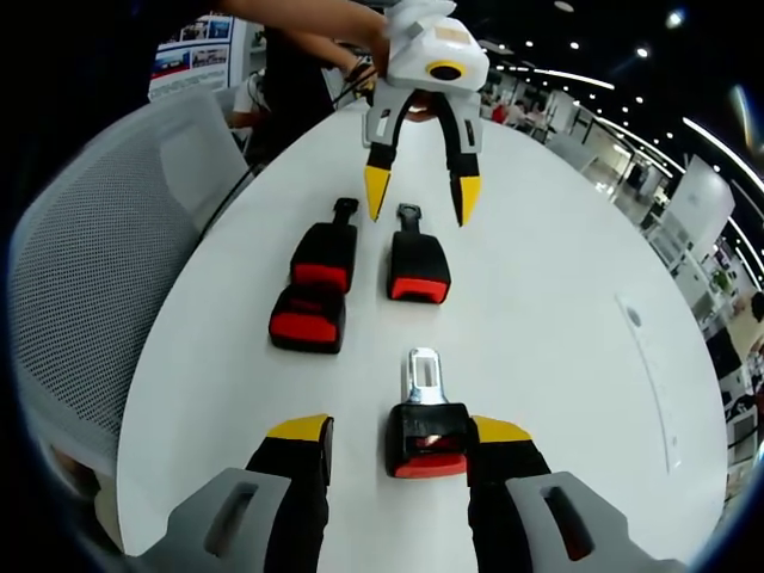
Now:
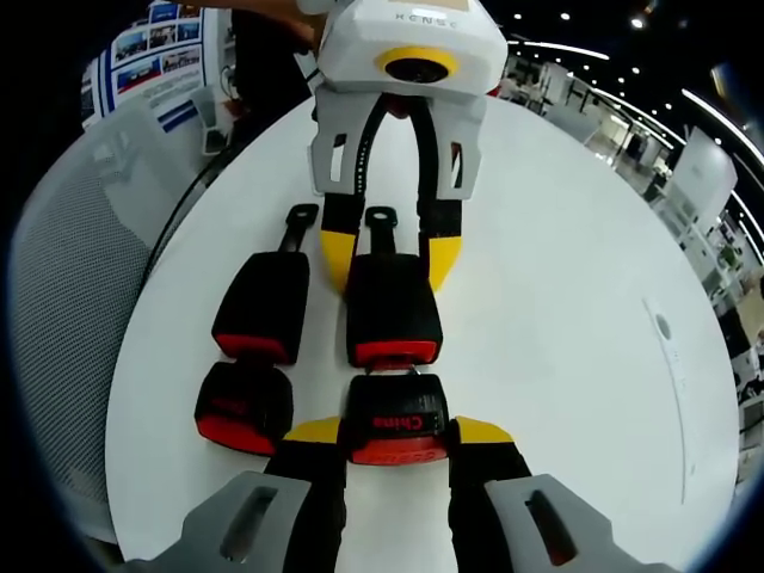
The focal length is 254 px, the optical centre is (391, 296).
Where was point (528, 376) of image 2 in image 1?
[514, 323]
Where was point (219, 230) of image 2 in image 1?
[274, 207]
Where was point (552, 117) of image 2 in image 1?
[553, 145]
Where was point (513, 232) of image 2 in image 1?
[505, 231]
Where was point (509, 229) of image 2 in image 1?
[502, 229]
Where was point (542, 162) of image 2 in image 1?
[536, 183]
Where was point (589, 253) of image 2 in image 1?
[568, 253]
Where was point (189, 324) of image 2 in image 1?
[252, 268]
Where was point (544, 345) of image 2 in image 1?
[527, 306]
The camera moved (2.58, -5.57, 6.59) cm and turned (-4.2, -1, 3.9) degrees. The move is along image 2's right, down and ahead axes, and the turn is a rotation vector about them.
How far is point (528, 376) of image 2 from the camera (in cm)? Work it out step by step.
In image 1: (514, 323)
Lens distortion: too large to triangulate
Depth ≈ 15.5 cm
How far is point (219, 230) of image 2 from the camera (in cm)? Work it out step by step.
In image 1: (274, 207)
Lens distortion: too large to triangulate
Depth ≈ 21.0 cm
